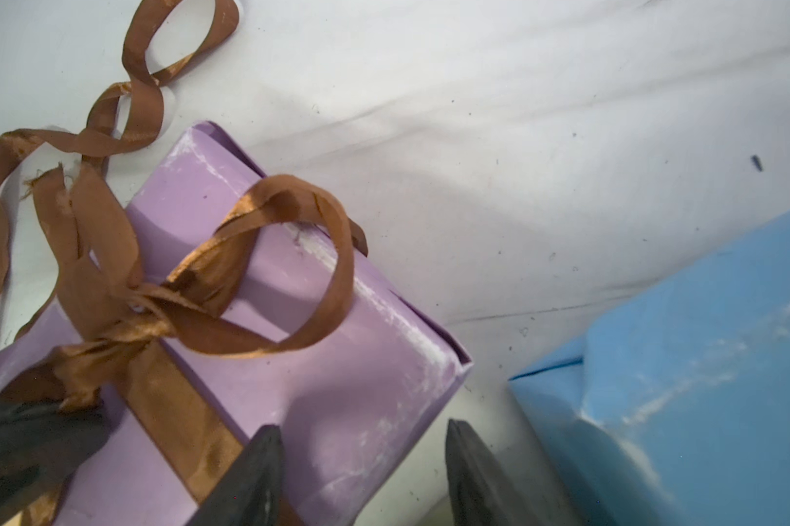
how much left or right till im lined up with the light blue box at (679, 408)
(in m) Roughly 0.074 metres to the right.
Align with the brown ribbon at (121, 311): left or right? From what I can see, left.
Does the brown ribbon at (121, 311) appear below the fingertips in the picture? No.
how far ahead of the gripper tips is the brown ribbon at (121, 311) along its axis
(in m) Roughly 0.031 metres ahead of the tips.
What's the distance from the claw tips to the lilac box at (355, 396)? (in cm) The lilac box at (355, 396) is 1.3 centimetres away.
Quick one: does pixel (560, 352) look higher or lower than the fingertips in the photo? In the photo, pixel (560, 352) appears higher than the fingertips.
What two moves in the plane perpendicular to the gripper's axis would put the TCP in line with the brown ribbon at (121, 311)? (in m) The gripper should go 0.084 metres to the left and 0.021 metres up.
